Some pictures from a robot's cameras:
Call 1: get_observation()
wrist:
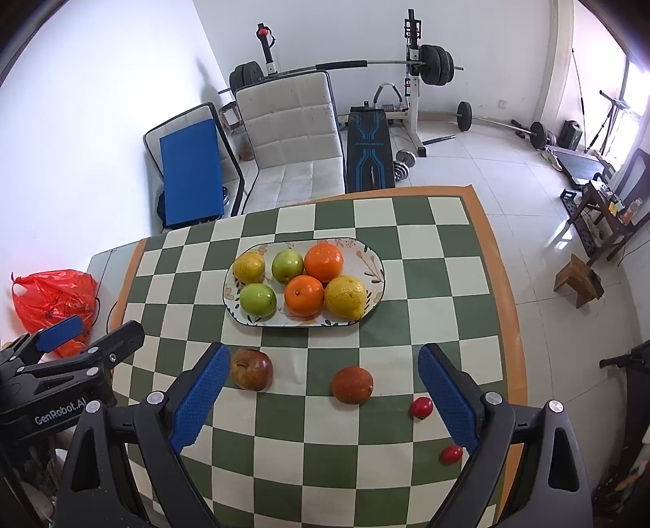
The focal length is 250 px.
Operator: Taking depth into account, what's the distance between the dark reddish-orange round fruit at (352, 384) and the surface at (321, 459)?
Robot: 134mm.
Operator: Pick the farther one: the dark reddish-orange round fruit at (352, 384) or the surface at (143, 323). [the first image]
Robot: The surface at (143, 323).
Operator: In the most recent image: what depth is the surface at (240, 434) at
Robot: 330mm.
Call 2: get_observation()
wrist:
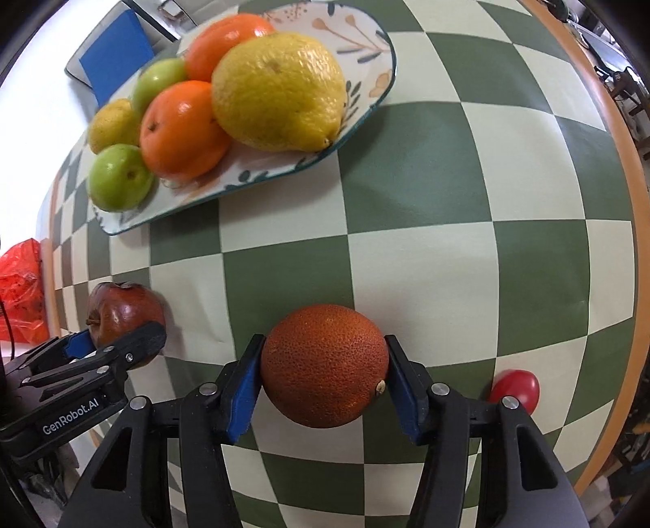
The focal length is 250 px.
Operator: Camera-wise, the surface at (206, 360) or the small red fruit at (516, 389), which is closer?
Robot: The small red fruit at (516, 389).
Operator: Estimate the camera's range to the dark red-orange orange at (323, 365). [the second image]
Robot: 77mm.
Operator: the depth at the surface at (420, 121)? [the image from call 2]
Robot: 111mm.
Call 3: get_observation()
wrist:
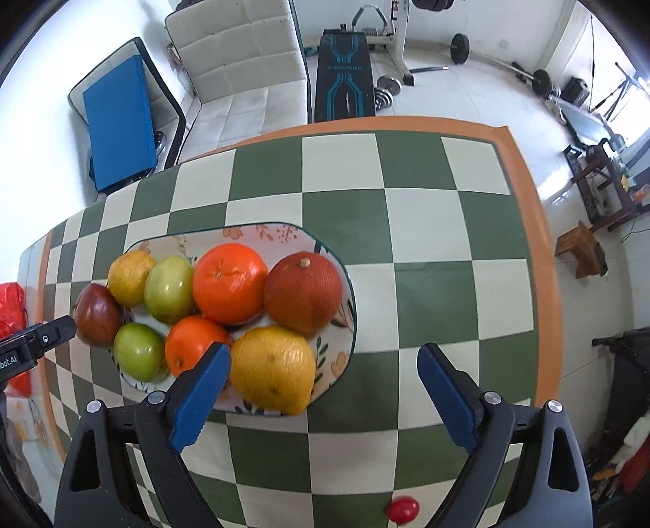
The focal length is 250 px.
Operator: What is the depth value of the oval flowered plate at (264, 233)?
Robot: 207mm.
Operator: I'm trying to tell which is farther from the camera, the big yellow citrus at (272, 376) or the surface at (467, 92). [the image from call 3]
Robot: The surface at (467, 92).
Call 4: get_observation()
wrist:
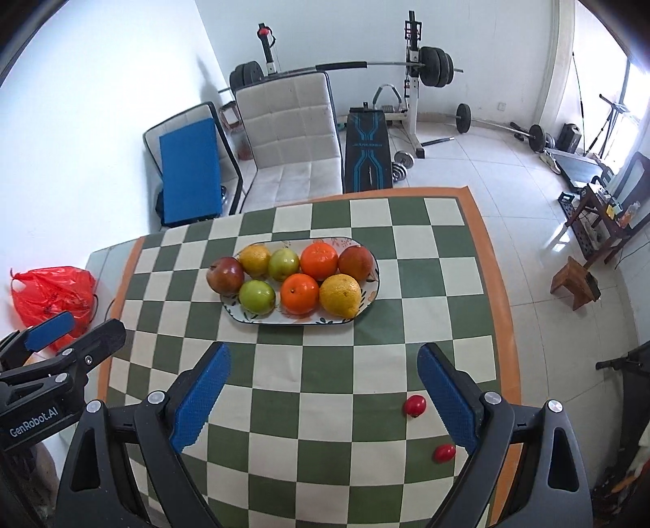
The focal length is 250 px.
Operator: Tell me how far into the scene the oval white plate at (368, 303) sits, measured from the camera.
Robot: 379mm.
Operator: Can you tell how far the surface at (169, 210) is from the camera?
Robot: 957mm.
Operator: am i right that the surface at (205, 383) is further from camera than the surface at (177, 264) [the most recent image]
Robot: No.
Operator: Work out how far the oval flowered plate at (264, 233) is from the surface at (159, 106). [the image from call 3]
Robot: 896mm.
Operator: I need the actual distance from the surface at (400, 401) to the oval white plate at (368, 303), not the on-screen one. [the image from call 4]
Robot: 159mm.
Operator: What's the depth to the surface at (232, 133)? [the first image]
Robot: 1702mm.
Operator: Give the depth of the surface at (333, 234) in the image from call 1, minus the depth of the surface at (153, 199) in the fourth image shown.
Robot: -530mm.
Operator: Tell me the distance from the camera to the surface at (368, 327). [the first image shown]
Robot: 384mm.
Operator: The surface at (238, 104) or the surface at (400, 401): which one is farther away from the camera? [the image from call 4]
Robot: The surface at (238, 104).
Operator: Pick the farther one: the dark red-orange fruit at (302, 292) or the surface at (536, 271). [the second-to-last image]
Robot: The surface at (536, 271).
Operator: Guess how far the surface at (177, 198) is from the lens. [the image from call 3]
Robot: 253mm.
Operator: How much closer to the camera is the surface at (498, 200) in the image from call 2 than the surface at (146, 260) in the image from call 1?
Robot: 441mm.
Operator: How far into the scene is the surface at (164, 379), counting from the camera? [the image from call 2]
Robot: 171mm.
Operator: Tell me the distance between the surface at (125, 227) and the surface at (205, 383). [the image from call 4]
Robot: 1138mm.
